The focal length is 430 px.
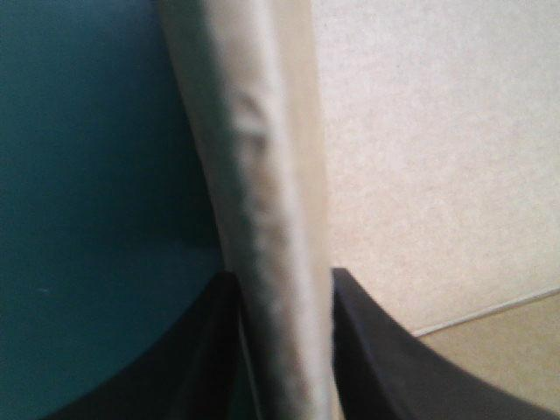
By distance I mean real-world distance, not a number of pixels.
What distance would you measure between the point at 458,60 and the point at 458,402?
12.7 centimetres

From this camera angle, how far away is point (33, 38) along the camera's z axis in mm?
128

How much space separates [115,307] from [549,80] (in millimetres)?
184

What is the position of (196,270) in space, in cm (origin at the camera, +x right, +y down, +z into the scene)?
(-3.0, 3.1, 16.2)

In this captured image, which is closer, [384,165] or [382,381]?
[382,381]

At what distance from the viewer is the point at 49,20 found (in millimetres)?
127

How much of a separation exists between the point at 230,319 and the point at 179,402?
0.041 metres

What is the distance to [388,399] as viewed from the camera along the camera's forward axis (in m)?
0.062

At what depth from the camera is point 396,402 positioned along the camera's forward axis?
0.198 feet

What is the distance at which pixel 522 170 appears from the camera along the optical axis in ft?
0.578

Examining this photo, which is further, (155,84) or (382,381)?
(155,84)

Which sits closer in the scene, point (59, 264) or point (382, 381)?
point (382, 381)

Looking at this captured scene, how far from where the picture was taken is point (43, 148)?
0.452 feet

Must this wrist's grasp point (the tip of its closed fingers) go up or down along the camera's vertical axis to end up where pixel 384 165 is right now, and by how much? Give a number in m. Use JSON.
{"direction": "up", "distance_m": 0.040}

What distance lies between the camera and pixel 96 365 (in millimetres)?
166

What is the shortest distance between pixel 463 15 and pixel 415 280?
10.2 centimetres

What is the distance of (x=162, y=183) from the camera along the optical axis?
0.148 meters

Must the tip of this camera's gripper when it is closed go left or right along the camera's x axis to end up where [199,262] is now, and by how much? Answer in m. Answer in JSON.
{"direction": "left", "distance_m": 0.030}

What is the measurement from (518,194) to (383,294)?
0.069 meters

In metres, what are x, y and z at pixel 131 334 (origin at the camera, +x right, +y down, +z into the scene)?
(-0.055, 0.055, 0.165)

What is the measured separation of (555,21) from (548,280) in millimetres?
113

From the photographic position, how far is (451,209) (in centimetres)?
17.4

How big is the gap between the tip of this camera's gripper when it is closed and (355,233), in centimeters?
5.7

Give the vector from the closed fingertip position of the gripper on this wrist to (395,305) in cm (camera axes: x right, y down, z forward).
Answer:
(4.9, 1.8, 6.4)

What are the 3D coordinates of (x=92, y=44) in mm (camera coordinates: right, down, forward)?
(-55, -43, 131)
